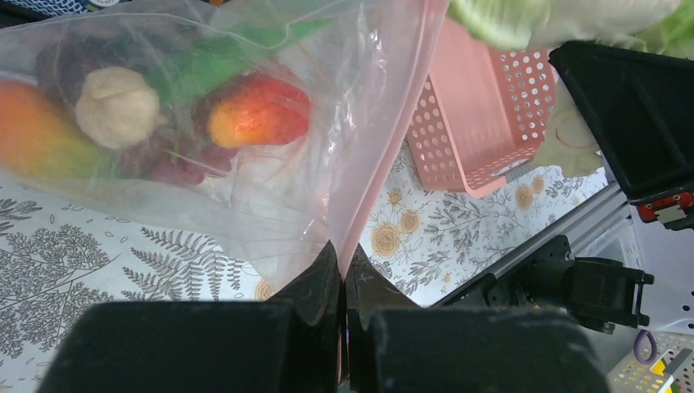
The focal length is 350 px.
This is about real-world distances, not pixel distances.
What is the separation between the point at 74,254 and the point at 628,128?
1.299ft

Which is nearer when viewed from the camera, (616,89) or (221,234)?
(616,89)

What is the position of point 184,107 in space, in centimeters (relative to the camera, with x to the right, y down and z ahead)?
(-14.4, -8.1, 30.7)

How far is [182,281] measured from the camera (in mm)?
330

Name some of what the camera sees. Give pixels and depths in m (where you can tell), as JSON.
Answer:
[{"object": "zip-top bag", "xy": [270, 205], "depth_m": 0.331}, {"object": "red fruit", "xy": [258, 110]}]

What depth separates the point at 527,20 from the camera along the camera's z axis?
0.17 meters

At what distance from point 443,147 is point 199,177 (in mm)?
254

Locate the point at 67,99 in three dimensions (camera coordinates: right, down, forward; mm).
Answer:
(-229, -82, 283)

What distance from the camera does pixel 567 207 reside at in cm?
59.7

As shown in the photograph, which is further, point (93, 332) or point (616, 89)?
point (616, 89)

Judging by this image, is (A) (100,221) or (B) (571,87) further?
(A) (100,221)

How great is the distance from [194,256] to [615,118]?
0.34m

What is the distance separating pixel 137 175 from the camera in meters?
0.31

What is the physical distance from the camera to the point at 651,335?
674 mm

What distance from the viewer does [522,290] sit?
20.54 inches

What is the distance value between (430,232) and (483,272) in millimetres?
117

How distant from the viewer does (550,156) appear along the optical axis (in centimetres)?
21.2

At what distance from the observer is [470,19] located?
0.17 meters
